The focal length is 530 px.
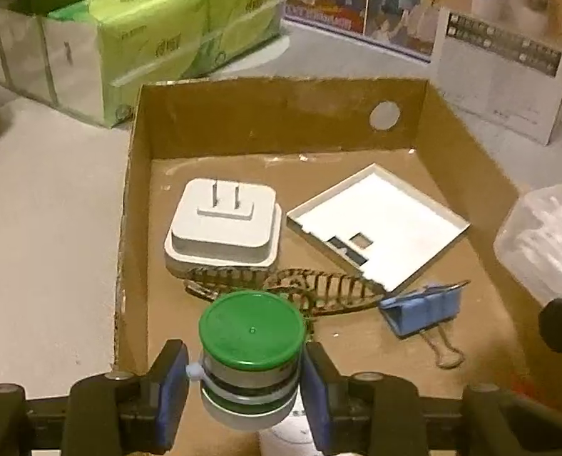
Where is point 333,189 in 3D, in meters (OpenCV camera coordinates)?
(0.035, -0.025, 0.354)

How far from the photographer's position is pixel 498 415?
8.3cm

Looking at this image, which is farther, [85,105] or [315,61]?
[315,61]

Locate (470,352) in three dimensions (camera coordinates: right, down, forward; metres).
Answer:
(0.103, 0.067, 0.270)

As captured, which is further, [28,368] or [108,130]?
[108,130]

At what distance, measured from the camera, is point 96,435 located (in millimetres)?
77

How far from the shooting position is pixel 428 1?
1.676 ft

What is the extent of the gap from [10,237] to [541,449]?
32.9 centimetres

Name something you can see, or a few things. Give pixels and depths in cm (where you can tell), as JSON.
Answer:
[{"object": "striped hair clip", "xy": [297, 287]}, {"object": "white product box", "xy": [518, 22], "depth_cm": 39.7}, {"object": "white plug adapter", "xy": [223, 229], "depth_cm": 28.9}, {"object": "small green-capped bottle", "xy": [252, 357], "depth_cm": 13.3}, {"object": "open cardboard tray", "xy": [129, 229], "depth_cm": 24.5}, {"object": "blue binder clip", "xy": [425, 311], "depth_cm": 27.1}]

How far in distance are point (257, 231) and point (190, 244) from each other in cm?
3.7

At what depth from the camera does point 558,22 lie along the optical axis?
37.5 centimetres

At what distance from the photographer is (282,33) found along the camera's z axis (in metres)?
0.582

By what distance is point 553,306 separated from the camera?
153mm

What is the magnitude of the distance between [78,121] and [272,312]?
0.346m

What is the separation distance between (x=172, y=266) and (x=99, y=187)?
107 mm

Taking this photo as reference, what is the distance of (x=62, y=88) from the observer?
416mm

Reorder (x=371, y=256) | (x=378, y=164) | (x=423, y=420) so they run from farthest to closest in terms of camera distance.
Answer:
(x=378, y=164) > (x=371, y=256) > (x=423, y=420)

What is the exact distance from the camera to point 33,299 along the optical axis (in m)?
0.281
